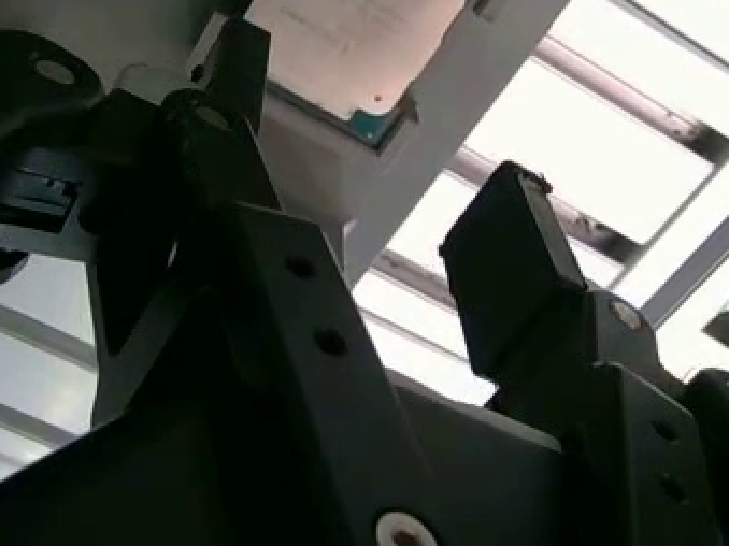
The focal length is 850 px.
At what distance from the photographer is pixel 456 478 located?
8.3cm

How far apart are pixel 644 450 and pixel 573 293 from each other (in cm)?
4.2

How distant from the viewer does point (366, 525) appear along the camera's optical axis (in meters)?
0.065

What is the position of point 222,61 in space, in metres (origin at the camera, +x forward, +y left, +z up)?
(0.131, 0.022, 0.033)

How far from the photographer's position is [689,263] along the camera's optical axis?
263 mm

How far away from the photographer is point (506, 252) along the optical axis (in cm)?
14.1

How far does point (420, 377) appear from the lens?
28.6 centimetres

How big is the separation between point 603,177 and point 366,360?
0.593 feet

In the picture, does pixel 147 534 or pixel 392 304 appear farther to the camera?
pixel 392 304

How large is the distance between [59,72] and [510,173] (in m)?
0.078

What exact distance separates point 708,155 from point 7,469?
25.4 cm

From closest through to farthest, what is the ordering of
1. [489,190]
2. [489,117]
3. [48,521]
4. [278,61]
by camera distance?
[48,521] < [489,190] < [278,61] < [489,117]

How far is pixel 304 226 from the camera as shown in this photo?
3.67 inches

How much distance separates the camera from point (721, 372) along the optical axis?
0.386 ft

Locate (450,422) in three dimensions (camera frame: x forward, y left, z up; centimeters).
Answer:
(8.9, -0.9, -1.5)

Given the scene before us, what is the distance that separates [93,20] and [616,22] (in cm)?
13.4

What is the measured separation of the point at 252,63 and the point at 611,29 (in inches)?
4.86

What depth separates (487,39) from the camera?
21.2 centimetres

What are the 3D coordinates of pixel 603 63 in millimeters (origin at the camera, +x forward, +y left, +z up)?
(225, -64, 56)

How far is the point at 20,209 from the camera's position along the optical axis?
100 millimetres

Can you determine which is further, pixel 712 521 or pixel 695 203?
pixel 695 203

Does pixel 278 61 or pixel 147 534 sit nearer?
pixel 147 534

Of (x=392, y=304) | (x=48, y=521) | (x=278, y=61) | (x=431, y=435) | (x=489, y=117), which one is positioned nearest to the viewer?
(x=48, y=521)
